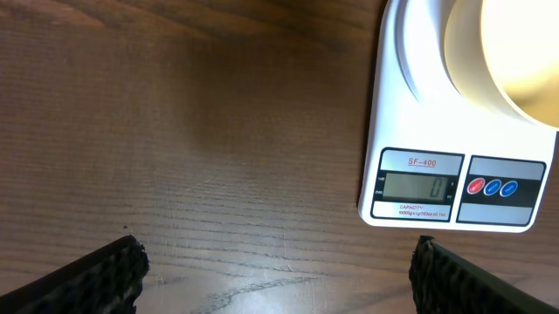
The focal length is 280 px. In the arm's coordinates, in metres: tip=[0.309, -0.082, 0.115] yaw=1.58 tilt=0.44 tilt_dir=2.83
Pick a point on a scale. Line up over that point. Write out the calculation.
Scale: pixel (458, 160)
Going straight down, the gripper lands at: (256, 194)
Error right in the image ≈ 0.152 m
Error up in the image ≈ 0.028 m
Image right, in the arm's axes = (cos(yaw), sin(yaw)) = (cos(1.58), sin(1.58)) = (-0.009, 1.000)
Image up, in the arm's axes = (-sin(yaw), cos(yaw)) = (-1.000, -0.009)
Move = error right × image right + error up × image up = 0.152 × (-0.009, 1.000) + 0.028 × (-1.000, -0.009) = (-0.029, 0.152) m
Goal = tip + move = (0.309, -0.082) + (-0.029, 0.152) = (0.280, 0.070) m
Distance to move = √((-0.029)² + 0.152²) = 0.155 m
Lined up before moving (within 0.02 m)? 0.155 ≥ 0.02, so no
